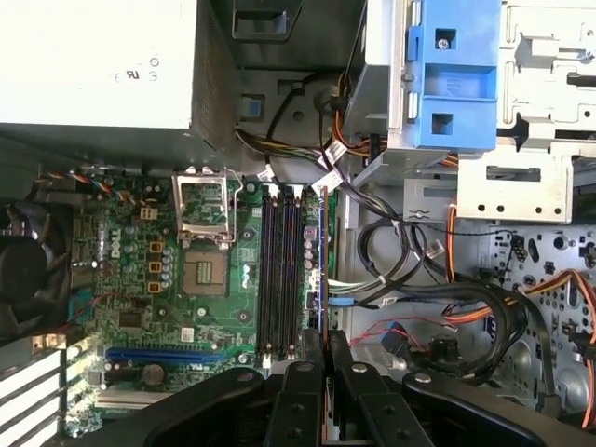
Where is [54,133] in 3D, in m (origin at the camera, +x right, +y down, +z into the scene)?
(-0.145, -0.056, 0.217)

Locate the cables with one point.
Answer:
[400,279]

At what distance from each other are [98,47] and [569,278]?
12.58 inches

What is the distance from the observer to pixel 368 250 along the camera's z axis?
351 millimetres

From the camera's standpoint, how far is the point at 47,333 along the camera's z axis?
31.5 centimetres

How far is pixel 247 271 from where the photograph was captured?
337 millimetres

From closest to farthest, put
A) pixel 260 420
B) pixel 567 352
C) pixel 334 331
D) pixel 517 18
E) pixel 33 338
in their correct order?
pixel 260 420
pixel 334 331
pixel 517 18
pixel 567 352
pixel 33 338

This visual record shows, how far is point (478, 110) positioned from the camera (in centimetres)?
18.3

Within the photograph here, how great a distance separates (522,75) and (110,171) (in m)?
0.332

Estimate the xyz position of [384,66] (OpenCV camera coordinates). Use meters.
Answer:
(0.045, -0.085, 0.194)

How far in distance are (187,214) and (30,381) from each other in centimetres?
18.5

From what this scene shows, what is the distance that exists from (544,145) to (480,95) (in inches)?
1.71

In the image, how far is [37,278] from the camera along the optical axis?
25.5 cm

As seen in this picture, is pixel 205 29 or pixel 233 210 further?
pixel 233 210

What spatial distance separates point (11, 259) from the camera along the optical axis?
0.761 ft

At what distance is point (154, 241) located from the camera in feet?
1.084

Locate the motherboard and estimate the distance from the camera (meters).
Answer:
[141, 279], 0.338 meters

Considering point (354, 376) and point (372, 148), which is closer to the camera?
point (354, 376)

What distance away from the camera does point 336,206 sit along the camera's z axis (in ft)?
1.127
